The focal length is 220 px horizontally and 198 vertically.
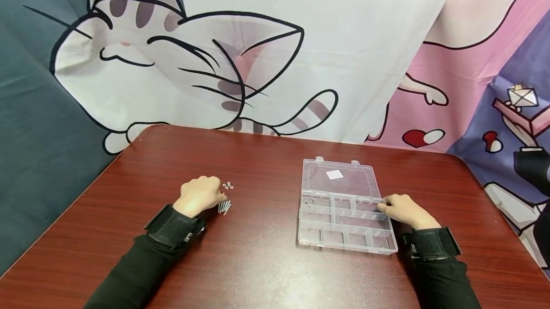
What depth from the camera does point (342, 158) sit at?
68.4 cm

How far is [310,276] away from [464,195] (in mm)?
483

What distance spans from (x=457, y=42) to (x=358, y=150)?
1.261 ft

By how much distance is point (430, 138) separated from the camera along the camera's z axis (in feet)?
2.115

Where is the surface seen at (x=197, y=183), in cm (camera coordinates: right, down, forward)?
(-14.4, 6.0, 42.5)

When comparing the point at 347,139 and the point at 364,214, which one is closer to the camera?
the point at 364,214

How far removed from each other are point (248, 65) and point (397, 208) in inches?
19.25

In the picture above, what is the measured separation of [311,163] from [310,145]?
0.356 ft

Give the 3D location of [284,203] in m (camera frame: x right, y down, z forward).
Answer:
(0.024, 0.128, 0.520)

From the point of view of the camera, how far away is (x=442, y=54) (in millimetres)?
465

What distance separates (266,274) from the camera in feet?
1.343

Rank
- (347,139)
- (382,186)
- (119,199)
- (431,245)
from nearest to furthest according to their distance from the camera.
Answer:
(431,245)
(119,199)
(382,186)
(347,139)

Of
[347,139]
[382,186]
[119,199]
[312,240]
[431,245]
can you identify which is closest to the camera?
[431,245]

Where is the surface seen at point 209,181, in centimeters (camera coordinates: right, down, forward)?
(-12.6, 5.7, 43.4)

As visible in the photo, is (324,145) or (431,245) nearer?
(431,245)

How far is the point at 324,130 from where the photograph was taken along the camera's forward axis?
66.8 centimetres

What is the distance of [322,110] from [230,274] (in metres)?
0.480

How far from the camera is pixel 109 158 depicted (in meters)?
0.601

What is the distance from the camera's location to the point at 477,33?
406 millimetres

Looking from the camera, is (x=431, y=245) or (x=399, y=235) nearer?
(x=431, y=245)

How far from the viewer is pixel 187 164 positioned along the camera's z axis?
628 millimetres

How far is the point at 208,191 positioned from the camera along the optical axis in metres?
0.412

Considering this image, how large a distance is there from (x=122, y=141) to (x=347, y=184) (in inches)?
28.58
